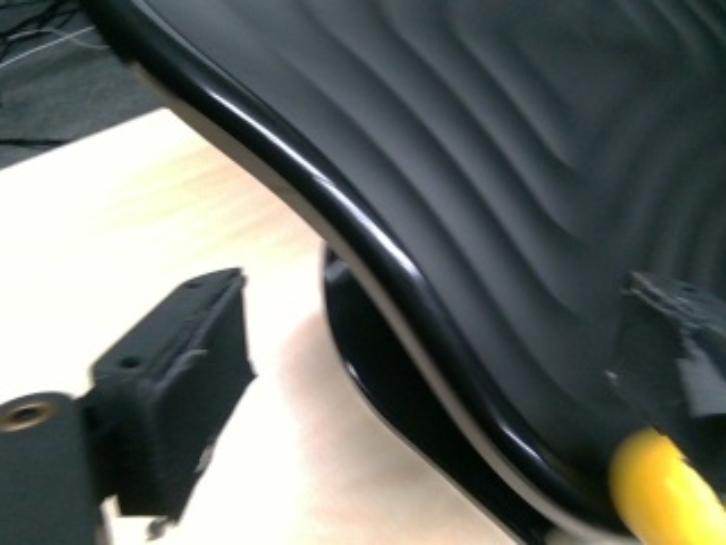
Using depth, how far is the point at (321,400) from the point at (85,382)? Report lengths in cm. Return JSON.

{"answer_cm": 14.1}

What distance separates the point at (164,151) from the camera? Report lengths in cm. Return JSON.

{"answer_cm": 39.8}

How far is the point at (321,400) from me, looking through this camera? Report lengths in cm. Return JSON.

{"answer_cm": 28.1}

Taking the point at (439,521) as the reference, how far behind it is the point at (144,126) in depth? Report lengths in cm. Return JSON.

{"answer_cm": 17.2}

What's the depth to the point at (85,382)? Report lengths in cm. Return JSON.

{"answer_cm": 29.6}

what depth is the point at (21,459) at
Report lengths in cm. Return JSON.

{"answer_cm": 5.8}

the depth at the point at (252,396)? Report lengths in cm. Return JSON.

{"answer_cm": 28.5}

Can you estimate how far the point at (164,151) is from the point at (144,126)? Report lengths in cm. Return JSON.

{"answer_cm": 3.8}

